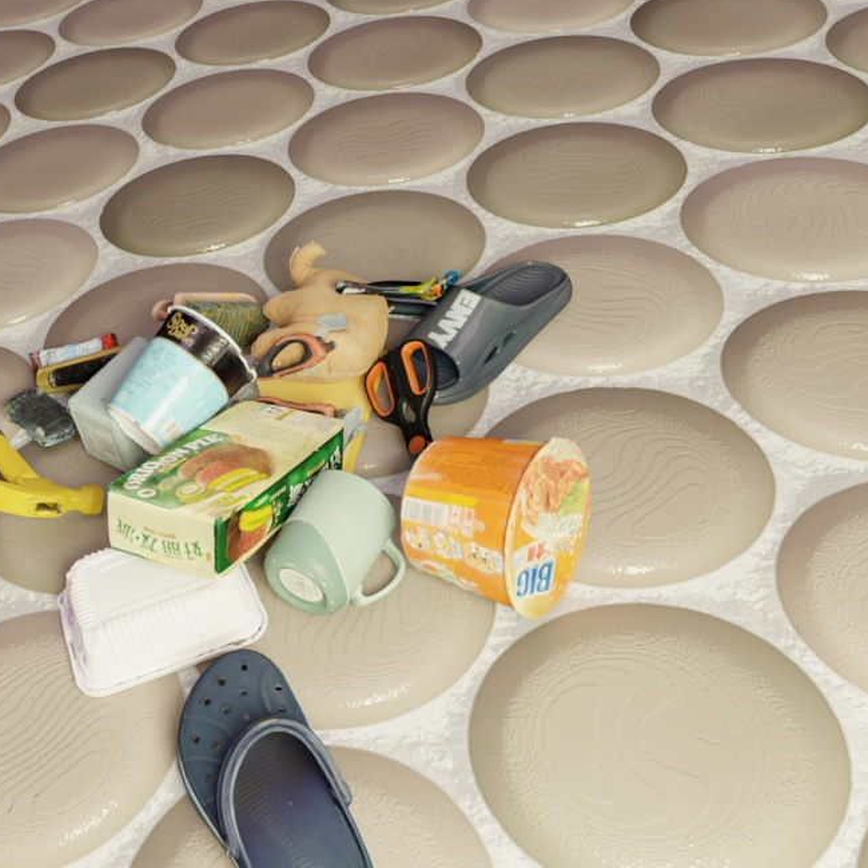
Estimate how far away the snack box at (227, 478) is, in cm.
110.5
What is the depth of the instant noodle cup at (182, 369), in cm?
118.1
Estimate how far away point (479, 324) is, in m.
1.26
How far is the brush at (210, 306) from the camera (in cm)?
136.0
